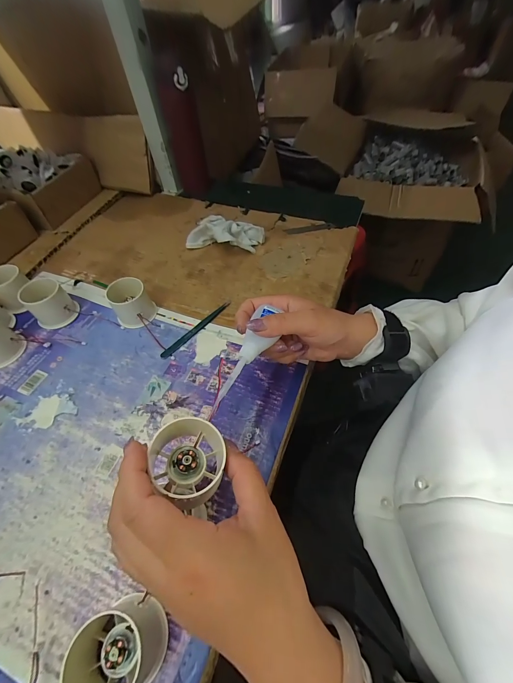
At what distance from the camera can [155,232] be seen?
54.0 centimetres

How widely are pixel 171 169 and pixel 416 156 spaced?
4.569 ft

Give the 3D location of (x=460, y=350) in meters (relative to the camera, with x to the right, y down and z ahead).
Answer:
(0.164, 0.007, 0.228)

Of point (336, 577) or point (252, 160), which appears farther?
point (252, 160)

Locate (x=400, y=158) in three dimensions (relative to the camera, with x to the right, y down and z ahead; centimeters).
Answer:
(70.8, -90.3, 139.5)

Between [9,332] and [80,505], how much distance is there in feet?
0.834

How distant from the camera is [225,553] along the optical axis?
0.145 metres

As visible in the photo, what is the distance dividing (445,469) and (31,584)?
357 mm

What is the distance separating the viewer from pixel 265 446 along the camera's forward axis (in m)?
0.307

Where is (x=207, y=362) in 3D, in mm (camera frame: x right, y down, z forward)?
(-64, 28, 372)

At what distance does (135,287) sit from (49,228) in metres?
0.303

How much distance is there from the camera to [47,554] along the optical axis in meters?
0.258

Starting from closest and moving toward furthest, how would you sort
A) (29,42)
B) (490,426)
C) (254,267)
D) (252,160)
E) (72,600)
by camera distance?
(490,426) < (72,600) < (254,267) < (29,42) < (252,160)

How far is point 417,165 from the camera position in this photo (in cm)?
140.8

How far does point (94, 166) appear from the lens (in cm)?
60.3

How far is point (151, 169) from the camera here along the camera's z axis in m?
0.607

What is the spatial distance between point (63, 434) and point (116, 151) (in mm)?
567

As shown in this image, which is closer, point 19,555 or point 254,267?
point 19,555

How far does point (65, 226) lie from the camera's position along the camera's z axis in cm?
54.5

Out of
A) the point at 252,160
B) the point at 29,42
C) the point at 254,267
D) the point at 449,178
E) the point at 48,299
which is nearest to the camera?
the point at 48,299

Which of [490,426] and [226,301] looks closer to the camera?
[490,426]

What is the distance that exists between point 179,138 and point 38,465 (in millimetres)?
591

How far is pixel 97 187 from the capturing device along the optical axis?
62.6 centimetres
